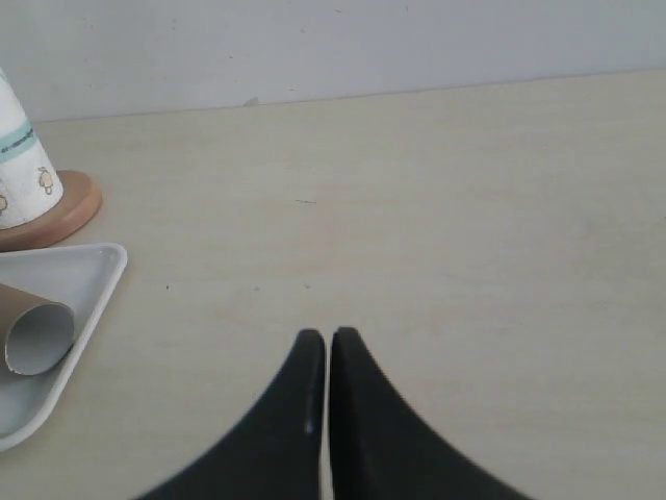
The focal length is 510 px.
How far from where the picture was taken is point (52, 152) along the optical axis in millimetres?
660

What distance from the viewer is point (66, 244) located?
486 millimetres

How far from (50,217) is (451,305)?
0.381 metres

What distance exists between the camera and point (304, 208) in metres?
0.478

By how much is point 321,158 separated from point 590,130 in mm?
274

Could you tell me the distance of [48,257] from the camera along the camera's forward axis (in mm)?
461

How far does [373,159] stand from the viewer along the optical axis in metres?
0.534

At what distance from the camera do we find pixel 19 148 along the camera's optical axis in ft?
1.536

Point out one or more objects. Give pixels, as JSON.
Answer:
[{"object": "tray", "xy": [73, 302]}]

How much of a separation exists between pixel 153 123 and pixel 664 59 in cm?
63.7

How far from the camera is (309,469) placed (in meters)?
0.066

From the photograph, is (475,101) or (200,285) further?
(475,101)

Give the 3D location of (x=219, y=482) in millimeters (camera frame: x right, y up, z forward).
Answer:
(-13, -30, 61)

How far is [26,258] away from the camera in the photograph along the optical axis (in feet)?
1.519

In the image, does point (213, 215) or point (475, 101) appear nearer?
point (213, 215)

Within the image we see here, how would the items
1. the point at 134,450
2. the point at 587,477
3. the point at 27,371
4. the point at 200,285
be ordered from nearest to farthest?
1. the point at 587,477
2. the point at 134,450
3. the point at 27,371
4. the point at 200,285

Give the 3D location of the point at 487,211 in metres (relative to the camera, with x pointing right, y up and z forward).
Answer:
(0.132, 0.014, 0.435)

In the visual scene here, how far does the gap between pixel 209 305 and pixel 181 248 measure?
0.285 ft
